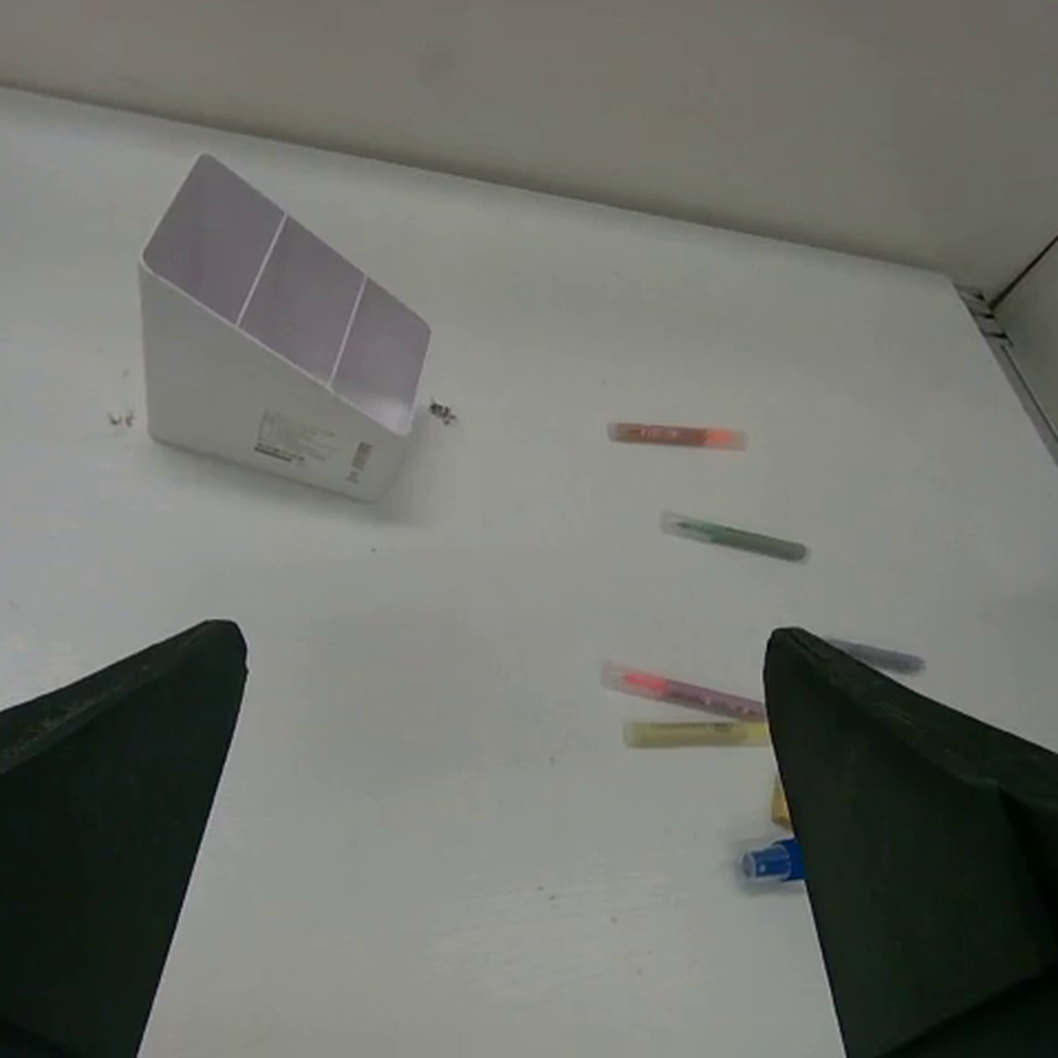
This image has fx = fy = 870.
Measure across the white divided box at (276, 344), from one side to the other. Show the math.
Physical span ≈ 13.5 cm
Opposite edges: (242, 462), (309, 231)
Apparent span = √((309 − 242)² + (462 − 231)²) = 241 px
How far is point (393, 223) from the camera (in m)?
0.662
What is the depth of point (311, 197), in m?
0.646
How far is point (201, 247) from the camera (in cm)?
46.6
